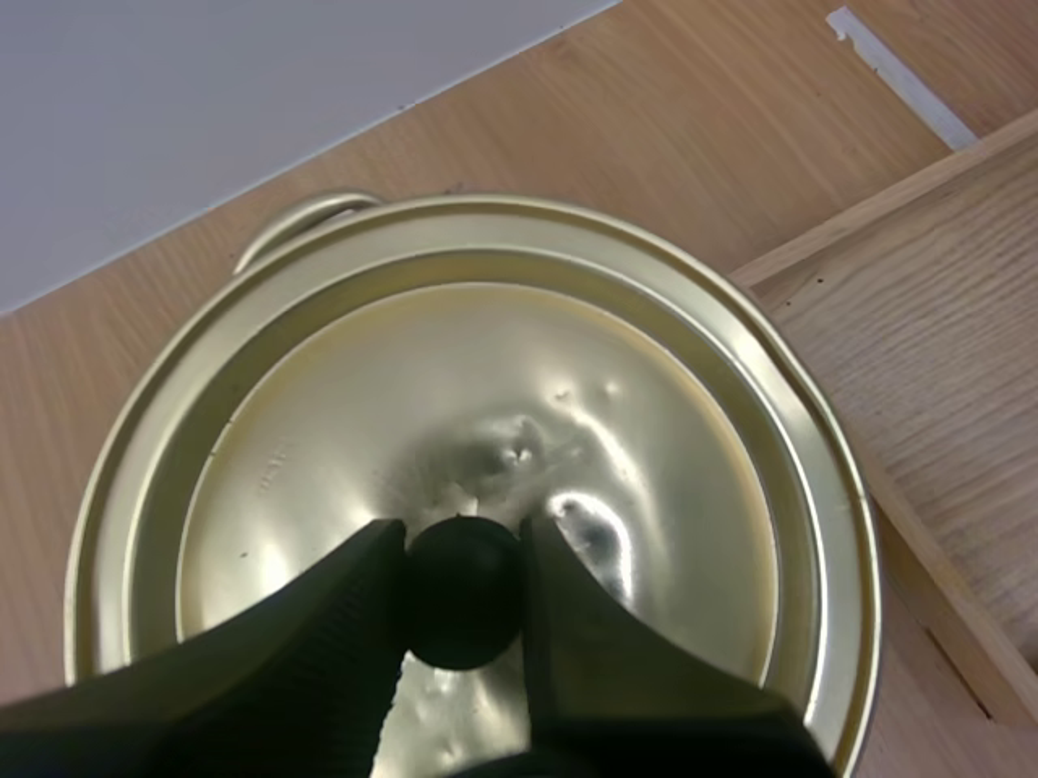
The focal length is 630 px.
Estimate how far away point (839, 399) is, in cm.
21.9
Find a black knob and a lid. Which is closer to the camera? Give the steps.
Black knob: pixel (463, 598), depth ~ 11.6 cm
Lid: pixel (487, 391), depth ~ 14.7 cm
Compare the depths: 11.6 < 14.7
Answer: black knob
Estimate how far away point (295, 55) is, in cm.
23.5
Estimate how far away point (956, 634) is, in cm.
18.9
